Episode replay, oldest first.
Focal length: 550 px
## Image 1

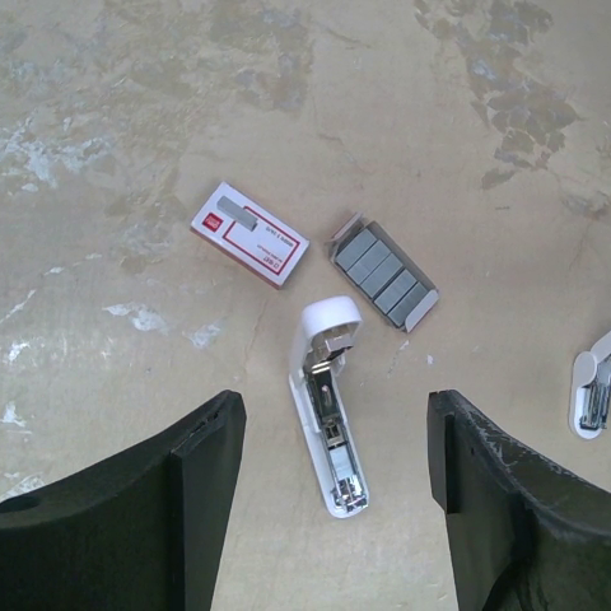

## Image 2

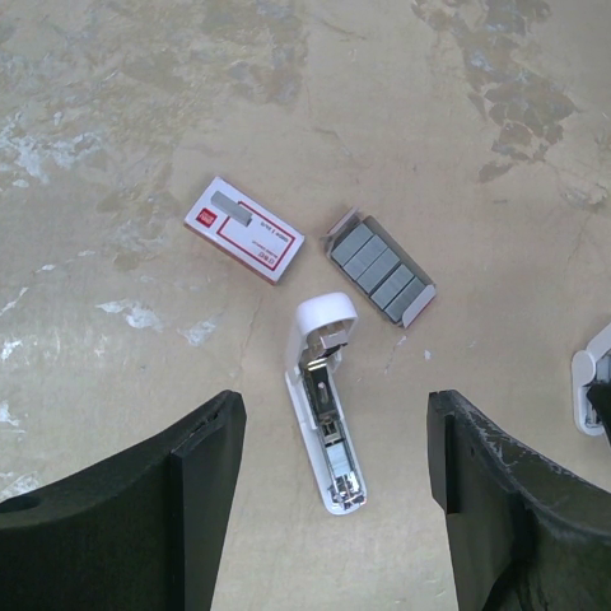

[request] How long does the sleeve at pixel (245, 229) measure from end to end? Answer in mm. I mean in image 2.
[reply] 68 millimeters
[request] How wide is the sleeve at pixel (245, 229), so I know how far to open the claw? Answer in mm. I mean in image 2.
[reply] 36 millimeters
